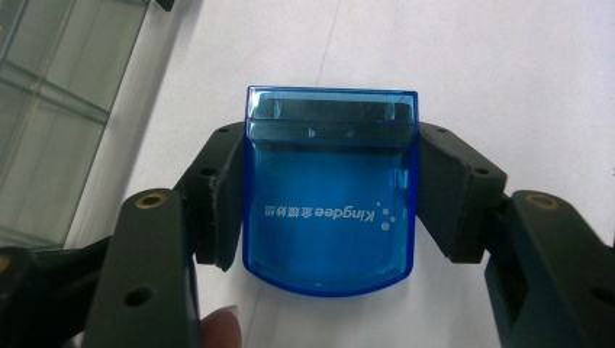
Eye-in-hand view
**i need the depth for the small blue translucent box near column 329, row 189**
3.2 inches

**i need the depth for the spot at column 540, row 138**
4.3 inches

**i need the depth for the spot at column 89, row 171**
4.4 inches

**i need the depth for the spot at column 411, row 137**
3.4 inches

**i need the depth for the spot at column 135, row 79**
4.7 inches

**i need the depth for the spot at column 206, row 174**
2.9 inches

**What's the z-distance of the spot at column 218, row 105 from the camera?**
4.6 inches

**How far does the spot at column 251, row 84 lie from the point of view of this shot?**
4.6 inches

